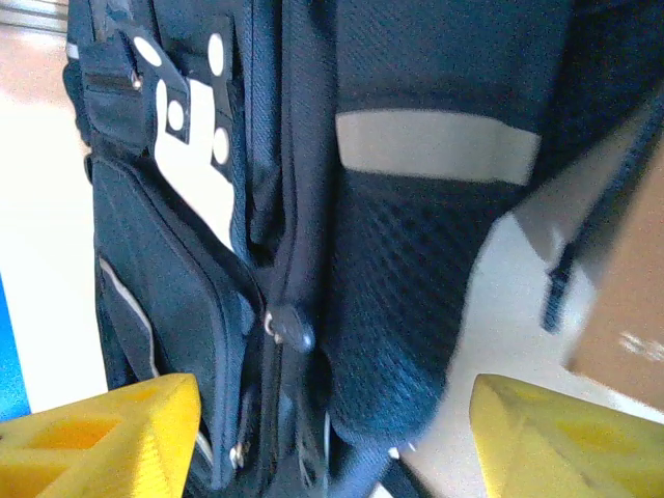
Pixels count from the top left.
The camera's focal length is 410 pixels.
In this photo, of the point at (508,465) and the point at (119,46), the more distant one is the point at (119,46).
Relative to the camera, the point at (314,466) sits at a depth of 4.6 inches.
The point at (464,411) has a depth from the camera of 5.9 inches.
